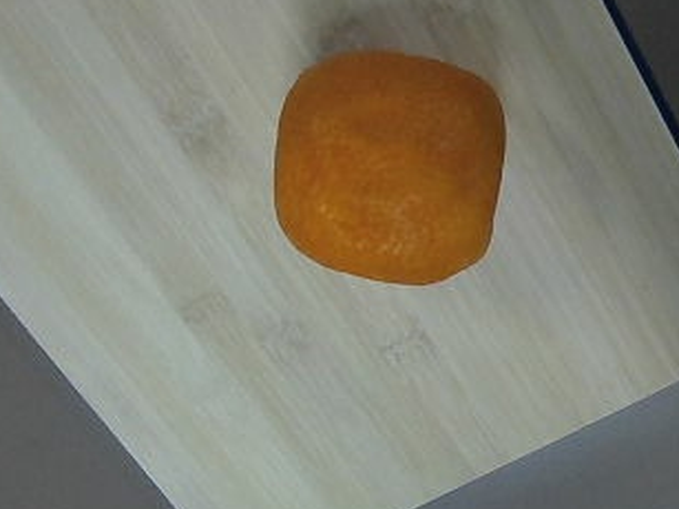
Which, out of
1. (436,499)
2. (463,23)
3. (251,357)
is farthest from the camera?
(436,499)

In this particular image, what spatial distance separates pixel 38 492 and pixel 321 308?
0.139 m

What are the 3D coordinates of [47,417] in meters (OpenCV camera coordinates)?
(-0.104, 0.059, 0.390)

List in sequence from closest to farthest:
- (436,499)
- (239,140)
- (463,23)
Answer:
(463,23) < (239,140) < (436,499)

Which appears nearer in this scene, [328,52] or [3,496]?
[328,52]

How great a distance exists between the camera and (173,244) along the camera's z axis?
0.346 metres

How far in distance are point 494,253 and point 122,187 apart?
0.397 feet

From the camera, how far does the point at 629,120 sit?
1.016 ft

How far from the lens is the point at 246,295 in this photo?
0.351 m

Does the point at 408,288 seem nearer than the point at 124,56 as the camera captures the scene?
No

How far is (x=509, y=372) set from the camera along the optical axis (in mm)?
352

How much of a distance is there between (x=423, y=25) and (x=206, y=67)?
2.65 inches

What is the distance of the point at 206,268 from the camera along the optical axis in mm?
348

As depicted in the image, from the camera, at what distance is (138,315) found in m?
0.359

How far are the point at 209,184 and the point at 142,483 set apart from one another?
0.128 m

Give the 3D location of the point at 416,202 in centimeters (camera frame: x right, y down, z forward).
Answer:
(2.0, -1.3, 25.9)

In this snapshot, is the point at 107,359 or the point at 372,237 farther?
the point at 107,359

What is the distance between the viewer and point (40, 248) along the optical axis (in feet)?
1.158

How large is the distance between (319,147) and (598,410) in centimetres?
15.4

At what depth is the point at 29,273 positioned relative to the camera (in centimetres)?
35.8

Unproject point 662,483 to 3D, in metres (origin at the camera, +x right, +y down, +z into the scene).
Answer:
(0.121, 0.087, 0.374)

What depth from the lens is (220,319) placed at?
356 mm

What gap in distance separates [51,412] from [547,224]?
19.2 cm
